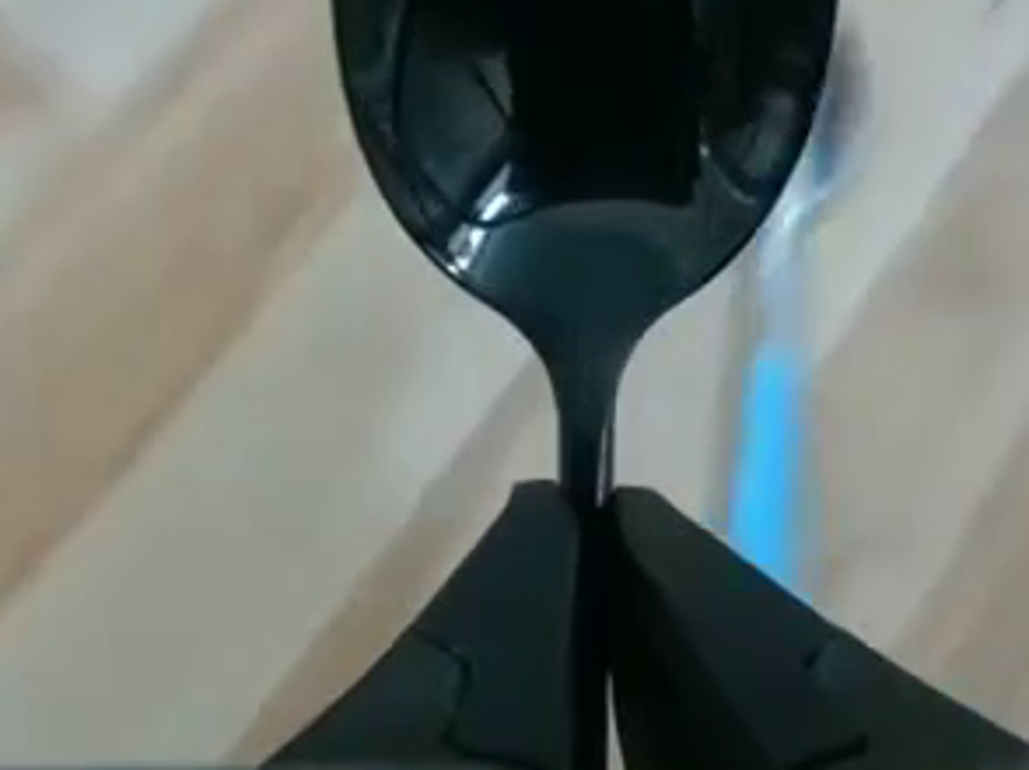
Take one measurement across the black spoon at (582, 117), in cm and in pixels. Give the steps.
Actual size: about 4.0 cm
Edges: (355, 117), (810, 117)
Size in pixels = 810 - 355 = 455 px
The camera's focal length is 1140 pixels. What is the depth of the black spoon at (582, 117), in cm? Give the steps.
Depth = focal length * actual size / size in pixels = 1140 * 4.0 / 455 = 10.0 cm
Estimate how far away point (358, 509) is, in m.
0.206
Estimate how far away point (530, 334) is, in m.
0.105
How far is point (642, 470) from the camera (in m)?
0.218
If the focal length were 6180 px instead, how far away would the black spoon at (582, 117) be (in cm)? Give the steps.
Depth = focal length * actual size / size in pixels = 6180 * 4.0 / 455 = 54.3 cm
